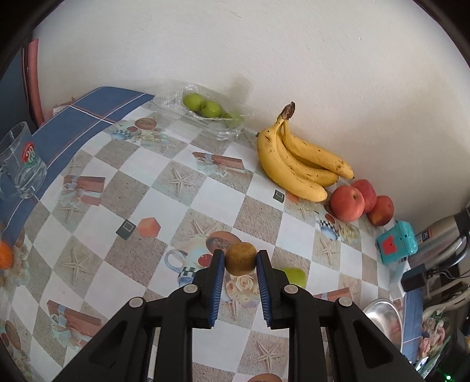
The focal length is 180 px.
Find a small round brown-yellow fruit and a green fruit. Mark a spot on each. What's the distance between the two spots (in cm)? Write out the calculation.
Small round brown-yellow fruit: pixel (240, 256), depth ≈ 12.1 cm
Green fruit: pixel (193, 101), depth ≈ 34.5 cm
Offset in the image plane ≈ 28.9 cm
Depth offset = 34.5 - 12.1 = 22.4 cm
Straight-line distance = √(offset in the image plane² + depth offset²) = √(28.9² + 22.4²) = 36.6 cm
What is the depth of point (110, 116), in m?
0.299
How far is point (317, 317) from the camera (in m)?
0.054
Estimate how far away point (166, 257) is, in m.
0.201
